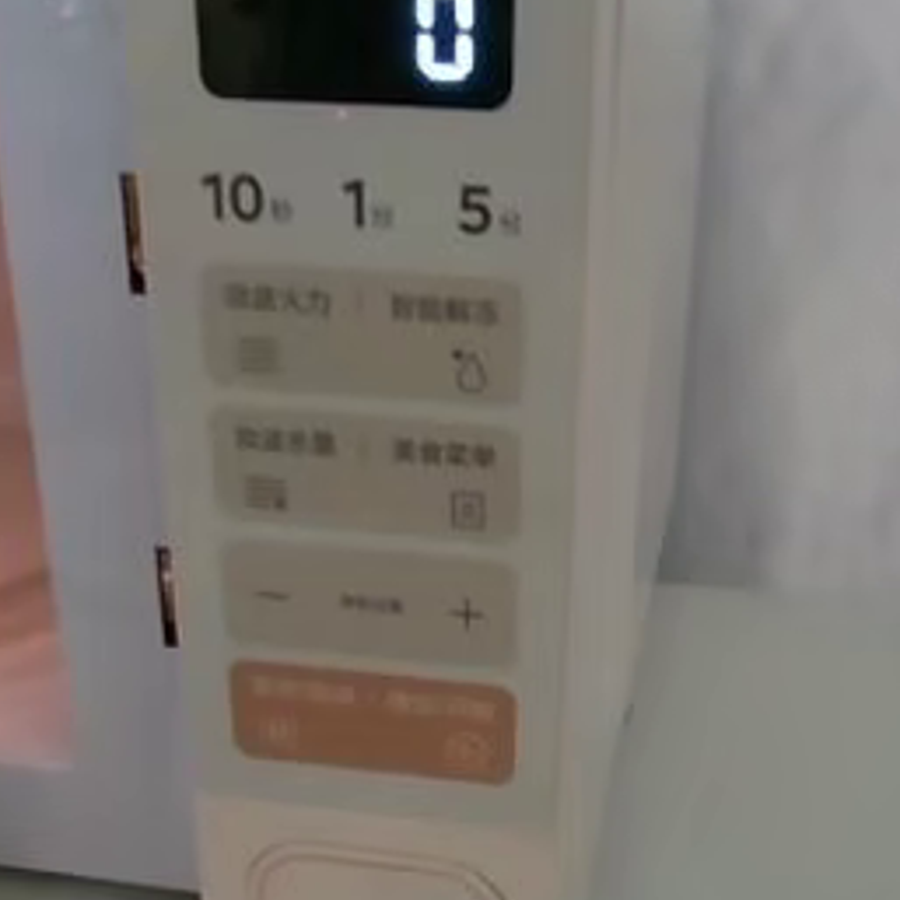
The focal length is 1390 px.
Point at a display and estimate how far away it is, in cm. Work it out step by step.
Pixel: (351, 26)
Edge pixels: (199, 20), (514, 30)
Span in the image = sqrt((514 - 199)^2 + (30 - 20)^2) = 315 px
Real span ≈ 5.2 cm
Distance from the camera = focal length * real span / span in the image = 1390 * 5.2 / 315 = 22.9 cm
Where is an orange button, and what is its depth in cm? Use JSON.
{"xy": [372, 723], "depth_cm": 27.7}
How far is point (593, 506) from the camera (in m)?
0.255
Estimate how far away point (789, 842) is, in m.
0.394
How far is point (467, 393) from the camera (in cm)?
24.4
